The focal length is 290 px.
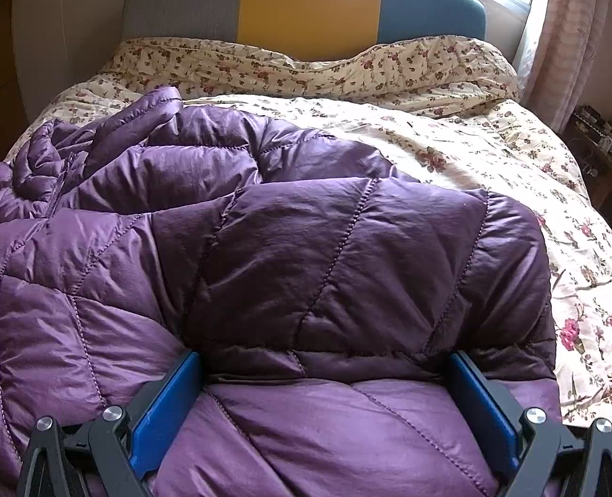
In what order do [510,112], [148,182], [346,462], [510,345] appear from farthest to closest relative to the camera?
[510,112]
[148,182]
[510,345]
[346,462]

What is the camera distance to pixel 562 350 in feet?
0.371

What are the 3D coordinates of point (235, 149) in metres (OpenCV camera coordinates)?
(-0.042, -0.059, 0.159)

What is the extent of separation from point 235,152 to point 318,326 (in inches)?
4.48

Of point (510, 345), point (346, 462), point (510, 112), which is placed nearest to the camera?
point (346, 462)

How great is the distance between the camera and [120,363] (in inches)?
3.21

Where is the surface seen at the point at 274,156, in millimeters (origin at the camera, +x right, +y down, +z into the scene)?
(-18, -52, 157)

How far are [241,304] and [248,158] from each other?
0.092 metres

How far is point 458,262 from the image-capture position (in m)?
0.095

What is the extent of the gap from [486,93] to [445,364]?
0.882 meters

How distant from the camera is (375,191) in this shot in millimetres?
106

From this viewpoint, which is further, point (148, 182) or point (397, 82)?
point (397, 82)

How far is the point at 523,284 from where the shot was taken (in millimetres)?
88

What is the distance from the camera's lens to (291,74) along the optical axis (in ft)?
2.047

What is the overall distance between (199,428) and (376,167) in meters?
0.153

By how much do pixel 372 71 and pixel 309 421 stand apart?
0.806m

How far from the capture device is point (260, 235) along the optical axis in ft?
0.324

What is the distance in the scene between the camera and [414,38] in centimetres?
63.6

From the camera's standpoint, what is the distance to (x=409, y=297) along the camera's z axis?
92mm

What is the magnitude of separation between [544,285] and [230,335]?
127 millimetres

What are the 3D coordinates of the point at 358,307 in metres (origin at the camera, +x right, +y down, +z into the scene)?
(0.017, 0.019, 0.090)

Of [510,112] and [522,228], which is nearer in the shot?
[522,228]

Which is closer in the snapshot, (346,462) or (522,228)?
(346,462)
